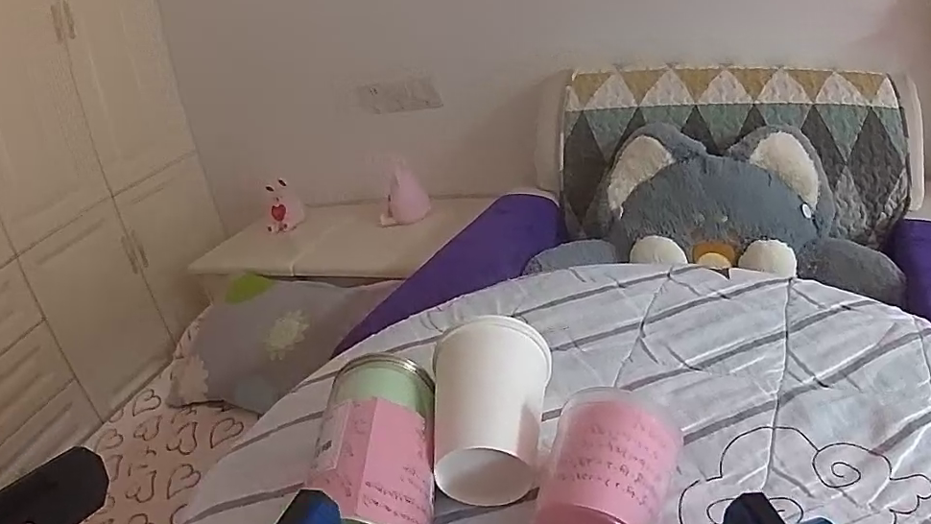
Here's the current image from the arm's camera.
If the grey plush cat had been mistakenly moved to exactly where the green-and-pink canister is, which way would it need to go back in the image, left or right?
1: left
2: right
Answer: 2
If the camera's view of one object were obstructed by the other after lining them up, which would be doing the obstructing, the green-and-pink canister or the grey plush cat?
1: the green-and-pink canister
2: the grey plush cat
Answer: 1
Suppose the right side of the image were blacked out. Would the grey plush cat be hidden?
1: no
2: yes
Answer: 2
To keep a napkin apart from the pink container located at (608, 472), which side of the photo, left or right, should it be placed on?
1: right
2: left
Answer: 2
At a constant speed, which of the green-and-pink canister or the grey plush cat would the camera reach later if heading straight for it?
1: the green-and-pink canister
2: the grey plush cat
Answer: 2
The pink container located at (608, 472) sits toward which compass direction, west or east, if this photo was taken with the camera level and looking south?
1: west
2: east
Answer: 1
